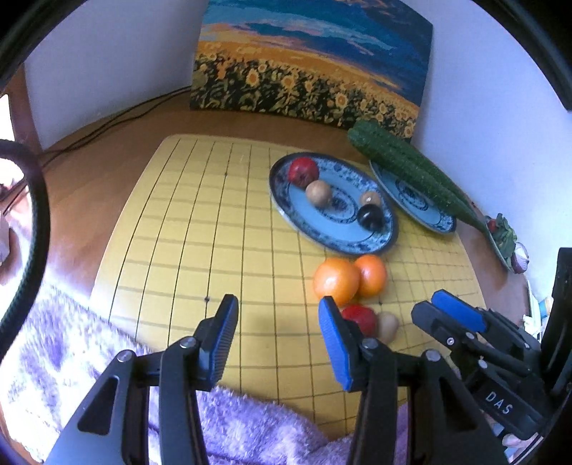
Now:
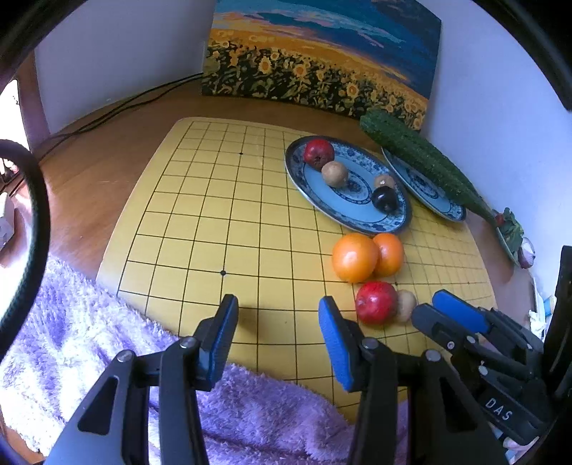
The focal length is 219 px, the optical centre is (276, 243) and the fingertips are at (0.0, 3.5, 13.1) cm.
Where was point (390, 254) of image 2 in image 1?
[373, 276]
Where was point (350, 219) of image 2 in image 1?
[333, 240]
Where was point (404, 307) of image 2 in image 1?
[384, 329]
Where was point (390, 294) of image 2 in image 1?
[370, 318]
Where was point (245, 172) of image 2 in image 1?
[229, 194]
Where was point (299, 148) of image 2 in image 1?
[284, 167]
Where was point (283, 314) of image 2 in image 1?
[265, 339]
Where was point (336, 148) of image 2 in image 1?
[323, 164]
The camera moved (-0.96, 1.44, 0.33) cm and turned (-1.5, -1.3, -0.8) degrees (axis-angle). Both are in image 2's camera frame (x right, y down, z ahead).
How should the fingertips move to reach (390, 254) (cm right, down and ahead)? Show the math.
In image 1: (373, 276)
Lens distortion: too large to triangulate
Depth ≈ 14.8 cm
Right of the camera ≈ 8.5 cm
Down from the camera ≈ 0.8 cm
From the fingertips = (right, down, depth) - fingertips = (8.5, 0.8, 14.8) - (0.0, 3.5, 13.1) = (8.5, -2.7, 1.7) cm
Would the fingertips close on that exact spot? no
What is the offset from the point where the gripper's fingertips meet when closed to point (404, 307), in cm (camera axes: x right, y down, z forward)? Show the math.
In image 1: (384, 329)
Lens distortion: too large to triangulate
Depth ≈ 13.2 cm
Right of the camera ≈ 9.1 cm
Down from the camera ≈ 4.5 cm
From the fingertips = (right, down, depth) - fingertips = (9.1, 4.5, 13.2) - (0.0, 3.5, 13.1) = (9.1, 1.0, 0.1) cm
Would the fingertips close on that exact spot? no
